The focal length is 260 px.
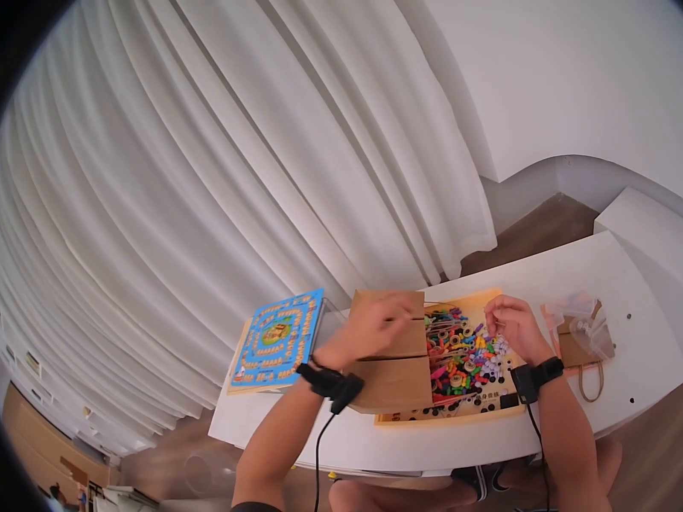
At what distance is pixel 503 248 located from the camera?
160.3 centimetres

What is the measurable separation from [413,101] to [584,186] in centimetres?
135.6

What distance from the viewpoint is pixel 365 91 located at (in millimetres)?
767

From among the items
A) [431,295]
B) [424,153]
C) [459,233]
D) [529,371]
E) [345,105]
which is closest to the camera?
[529,371]

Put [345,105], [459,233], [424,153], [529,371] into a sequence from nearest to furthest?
[529,371]
[345,105]
[424,153]
[459,233]

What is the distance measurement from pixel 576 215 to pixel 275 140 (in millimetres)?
1898

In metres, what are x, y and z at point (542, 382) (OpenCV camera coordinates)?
(0.321, 0.204, 0.297)

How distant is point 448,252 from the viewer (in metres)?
1.11

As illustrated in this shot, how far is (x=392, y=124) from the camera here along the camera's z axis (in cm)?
83.1

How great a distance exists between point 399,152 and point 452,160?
223 mm

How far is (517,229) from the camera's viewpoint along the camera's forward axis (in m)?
1.52

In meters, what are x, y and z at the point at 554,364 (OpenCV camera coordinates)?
(0.339, 0.174, 0.293)

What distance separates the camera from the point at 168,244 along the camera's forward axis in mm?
962

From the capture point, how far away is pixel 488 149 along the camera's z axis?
101.7 centimetres

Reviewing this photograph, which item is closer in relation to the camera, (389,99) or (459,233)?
(389,99)

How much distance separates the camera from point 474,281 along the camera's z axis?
59.7cm

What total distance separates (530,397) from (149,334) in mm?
1575

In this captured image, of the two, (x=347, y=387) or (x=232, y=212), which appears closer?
(x=347, y=387)

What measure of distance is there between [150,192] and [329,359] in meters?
1.01

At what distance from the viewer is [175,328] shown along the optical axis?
1131 millimetres

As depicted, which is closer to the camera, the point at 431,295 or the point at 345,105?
the point at 431,295

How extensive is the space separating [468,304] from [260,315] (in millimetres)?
613

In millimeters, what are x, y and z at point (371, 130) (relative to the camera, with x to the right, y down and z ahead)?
(95, -437, 834)
